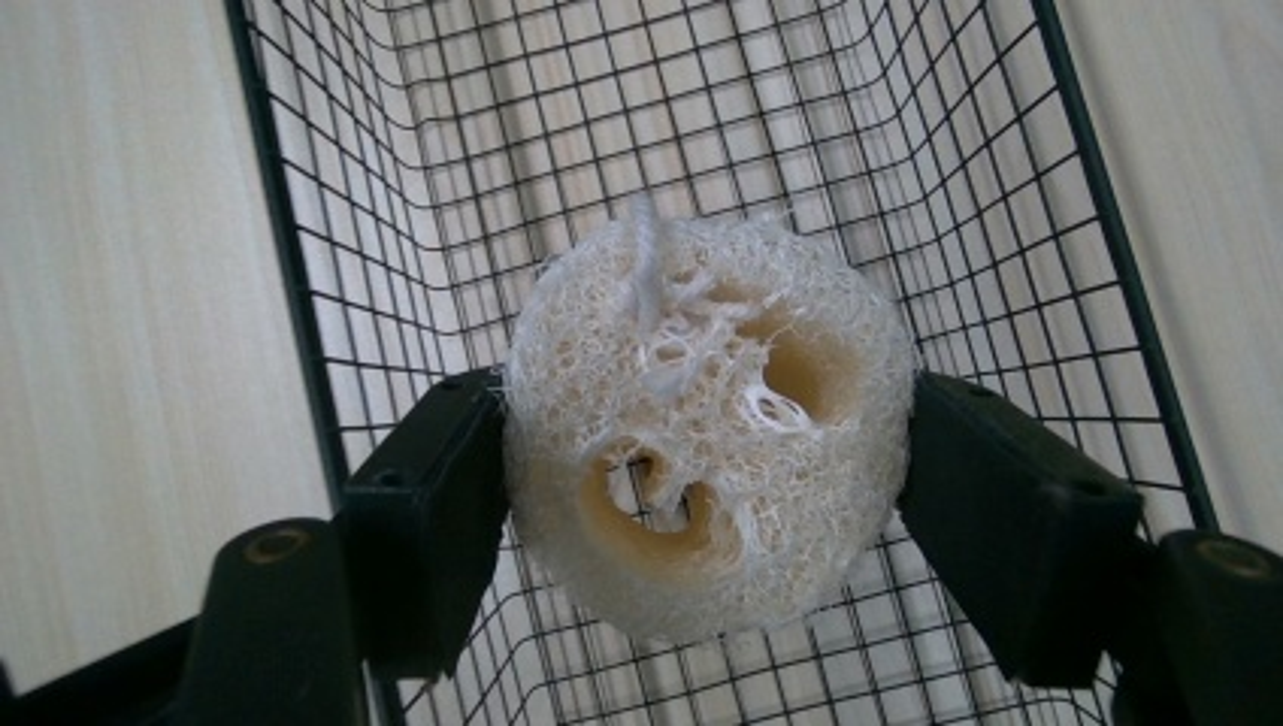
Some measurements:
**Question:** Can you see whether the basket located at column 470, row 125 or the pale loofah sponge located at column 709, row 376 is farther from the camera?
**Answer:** The basket

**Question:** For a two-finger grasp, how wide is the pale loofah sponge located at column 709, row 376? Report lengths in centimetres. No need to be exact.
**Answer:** 6 centimetres

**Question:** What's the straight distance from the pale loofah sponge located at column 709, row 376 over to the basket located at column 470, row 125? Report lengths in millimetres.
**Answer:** 152 millimetres

